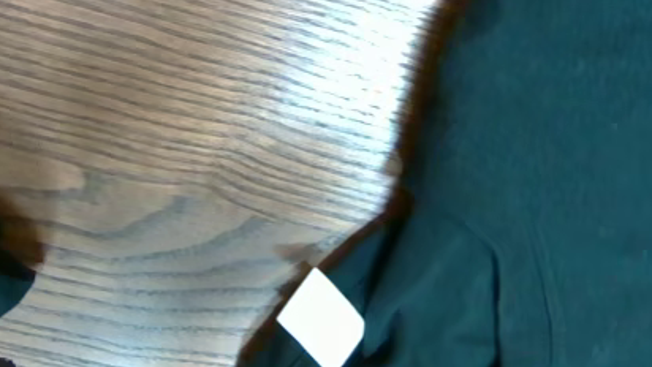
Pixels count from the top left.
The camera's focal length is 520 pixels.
1. is the white tag located at [322, 321] closer than 100 millimeters to the camera
Answer yes or no.
No
2. The point at [386, 220] is how far from the camera?
206 millimeters
3. Estimate the camera's range to the point at [162, 56].
181 millimeters
4. What distance separates the point at [369, 317] from the camera?
212 millimeters
